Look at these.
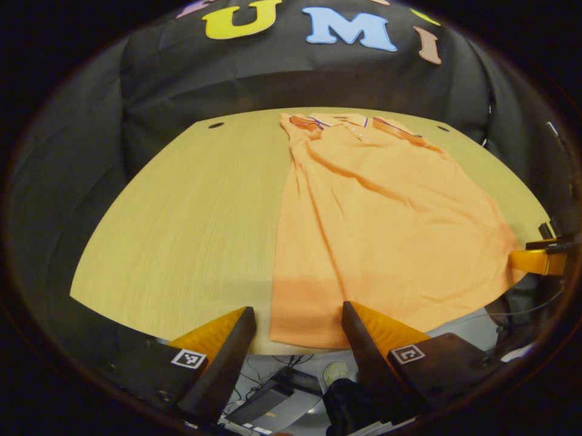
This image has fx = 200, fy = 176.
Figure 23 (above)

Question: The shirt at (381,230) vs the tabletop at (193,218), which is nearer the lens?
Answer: shirt

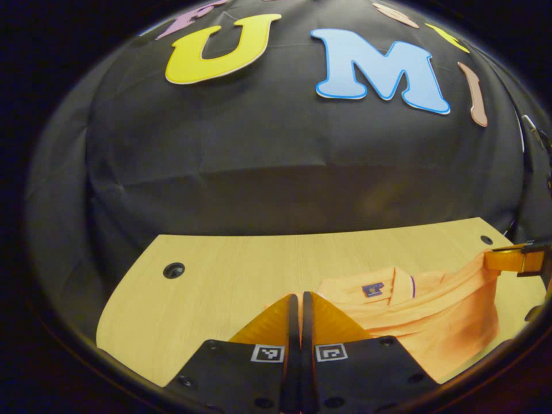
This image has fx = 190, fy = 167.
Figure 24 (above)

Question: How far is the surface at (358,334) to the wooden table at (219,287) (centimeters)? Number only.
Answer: 30.1

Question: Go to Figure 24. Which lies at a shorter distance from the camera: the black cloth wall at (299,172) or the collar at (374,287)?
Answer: collar

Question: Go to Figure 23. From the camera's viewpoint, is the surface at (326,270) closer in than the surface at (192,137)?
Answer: yes

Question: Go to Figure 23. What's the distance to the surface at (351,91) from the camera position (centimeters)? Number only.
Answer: 60.6

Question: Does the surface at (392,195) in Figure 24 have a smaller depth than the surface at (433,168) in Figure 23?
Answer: no

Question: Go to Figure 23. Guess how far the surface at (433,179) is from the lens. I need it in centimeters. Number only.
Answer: 28.0

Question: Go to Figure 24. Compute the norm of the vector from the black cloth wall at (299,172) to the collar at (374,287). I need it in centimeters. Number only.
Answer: 30.6

